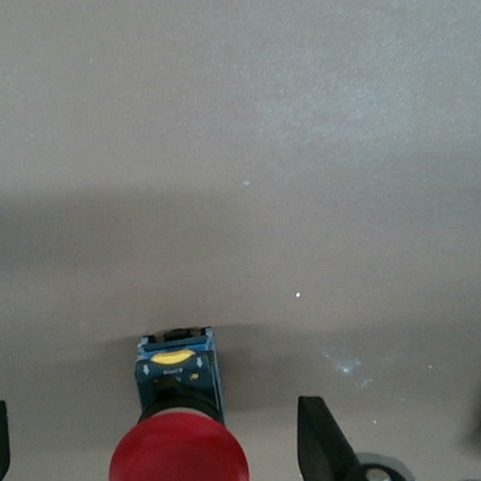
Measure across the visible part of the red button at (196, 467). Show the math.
Real span ≈ 3.8 cm
Edge pixels: (110, 467), (247, 467)
Apparent span = 247 − 110 = 137 px
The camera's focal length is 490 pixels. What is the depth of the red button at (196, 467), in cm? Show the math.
Depth = focal length × real span / apparent span = 490 × 3.8 / 137 = 13.6 cm
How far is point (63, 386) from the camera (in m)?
0.209
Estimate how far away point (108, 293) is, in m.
0.203
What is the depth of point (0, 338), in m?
0.206
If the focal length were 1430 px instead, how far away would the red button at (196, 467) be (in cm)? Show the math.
Depth = focal length × real span / apparent span = 1430 × 3.8 / 137 = 39.7 cm
